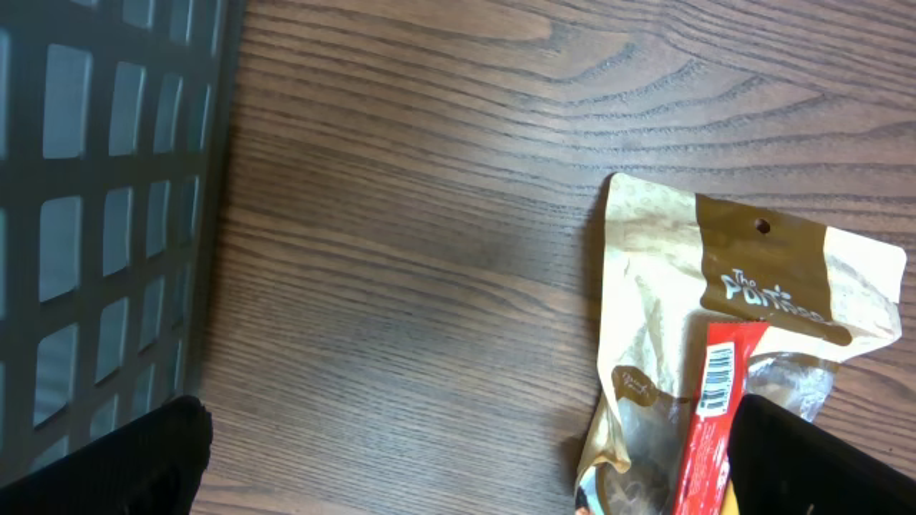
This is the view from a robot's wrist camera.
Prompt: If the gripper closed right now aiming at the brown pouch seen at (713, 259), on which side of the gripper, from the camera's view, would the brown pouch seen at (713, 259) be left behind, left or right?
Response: right

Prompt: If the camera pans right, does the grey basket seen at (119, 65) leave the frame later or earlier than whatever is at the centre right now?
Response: earlier

